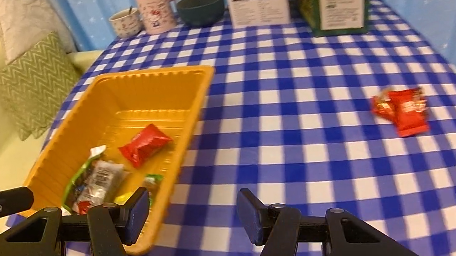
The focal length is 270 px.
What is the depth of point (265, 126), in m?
0.356
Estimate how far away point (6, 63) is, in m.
1.017
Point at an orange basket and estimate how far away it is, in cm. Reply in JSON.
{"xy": [119, 104], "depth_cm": 45.9}
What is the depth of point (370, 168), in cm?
26.4
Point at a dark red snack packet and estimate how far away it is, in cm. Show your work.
Pixel: (151, 138)
Endpoints: (127, 159), (160, 130)
Size in pixels = sqrt((160 - 127)^2 + (159 - 130)^2) = 44 px
Physical size: about 6.0 cm
Distance from the camera = focal length * physical size / size in pixels = 270 * 6.0 / 44 = 36.8 cm
